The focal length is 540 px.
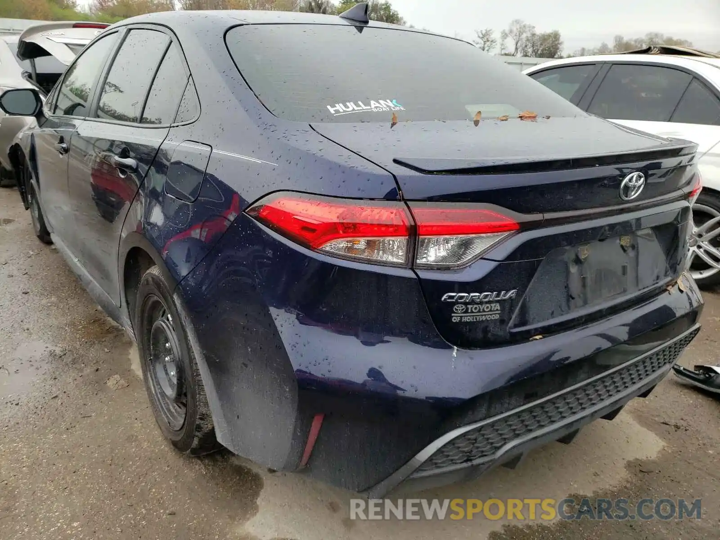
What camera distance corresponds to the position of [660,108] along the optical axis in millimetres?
4277

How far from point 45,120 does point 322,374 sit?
301 cm

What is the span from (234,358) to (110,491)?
0.90 meters

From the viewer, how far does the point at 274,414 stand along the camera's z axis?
1556mm

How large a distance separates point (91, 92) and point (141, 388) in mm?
1586

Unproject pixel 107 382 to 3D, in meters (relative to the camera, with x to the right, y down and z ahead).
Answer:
(-1.29, 0.57, 2.78)

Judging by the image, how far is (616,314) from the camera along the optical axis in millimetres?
1717

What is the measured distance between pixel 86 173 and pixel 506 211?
2125 millimetres

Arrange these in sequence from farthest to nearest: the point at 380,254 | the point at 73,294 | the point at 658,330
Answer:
the point at 73,294 > the point at 658,330 > the point at 380,254

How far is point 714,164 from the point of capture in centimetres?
392

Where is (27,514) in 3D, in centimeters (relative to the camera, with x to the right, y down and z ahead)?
(-119, 87, 195)

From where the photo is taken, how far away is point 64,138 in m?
2.95

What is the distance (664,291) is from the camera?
1918 mm

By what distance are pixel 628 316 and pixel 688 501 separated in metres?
0.94

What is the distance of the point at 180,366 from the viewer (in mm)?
2039

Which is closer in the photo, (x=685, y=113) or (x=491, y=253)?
(x=491, y=253)

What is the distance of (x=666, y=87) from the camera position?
4.28 meters

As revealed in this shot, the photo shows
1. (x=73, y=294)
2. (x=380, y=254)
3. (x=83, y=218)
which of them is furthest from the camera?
(x=73, y=294)

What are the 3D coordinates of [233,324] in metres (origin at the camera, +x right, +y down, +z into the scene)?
(-0.37, 0.16, 1.61)

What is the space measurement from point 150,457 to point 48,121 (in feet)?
7.51

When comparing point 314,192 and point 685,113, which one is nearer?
point 314,192

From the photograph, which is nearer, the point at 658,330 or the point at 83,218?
the point at 658,330

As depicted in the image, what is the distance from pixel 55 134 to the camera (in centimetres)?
314
